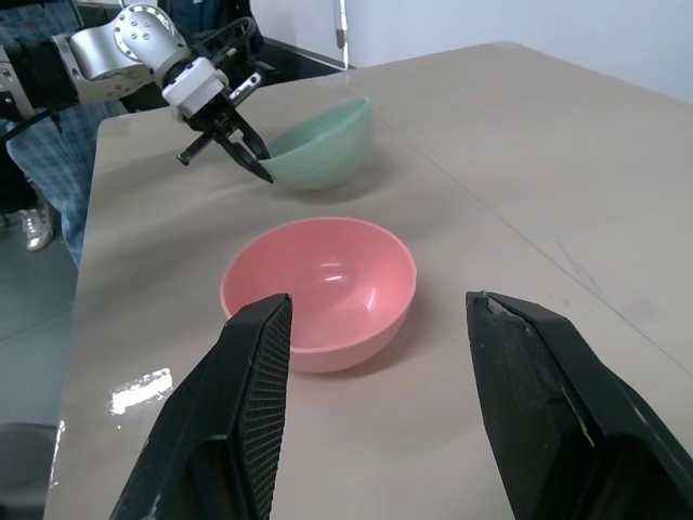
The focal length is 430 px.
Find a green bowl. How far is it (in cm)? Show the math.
Position in the image: (323, 151)
Endpoints: (274, 178), (372, 126)
Apparent size = sqrt((372 - 274)^2 + (178 - 126)^2) = 111 px
Physical size ≈ 11.7 cm
Depth = focal length * physical size / apparent size = 430 * 11.7 / 111 = 45.3 cm
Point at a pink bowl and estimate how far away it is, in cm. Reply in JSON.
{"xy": [348, 273], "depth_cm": 35.7}
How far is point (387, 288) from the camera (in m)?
0.324
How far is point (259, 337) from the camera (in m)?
0.073
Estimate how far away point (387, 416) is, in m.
0.264
